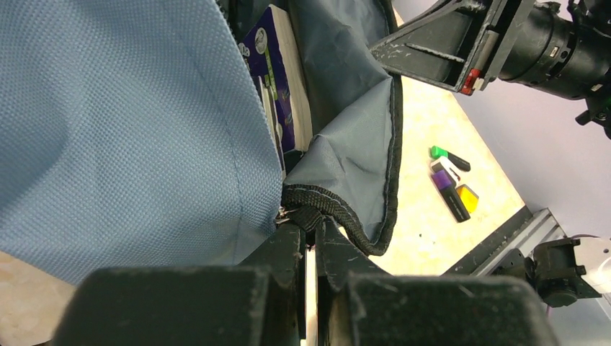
When you look at this photo, can you tell me which of the two, pixel [347, 68] or pixel [491, 143], is positioned farther away from the camera that took it? Reply in plain English.
=> Pixel [491, 143] is further.
Estimate depth: pixel [123, 238]. (in millimeters) Reply in plain English.
=> Looks like 108mm.
Estimate how far from the lens the purple book at [277, 79] is. (in millimeters) Reply in plain English.
=> 203mm.
Give the 3D distance separating pixel [491, 143] and the purple book at [277, 79]. (in millimeters) Reply in plain English.
=> Looks like 784mm.
Checking: how far is pixel [529, 45] from pixel [577, 155]? (in millimeters) Reply in plain English.
=> 616mm
Could you estimate how far pixel [529, 45] is from the camera? (in millimeters) Reply in plain English.
=> That's 244mm.
Compared with pixel [583, 182], is pixel [573, 269] farther from the camera?
=> no
What depth does the camera see pixel [577, 155] at? (in millimeters) Reply in plain English.
=> Close to 688mm.
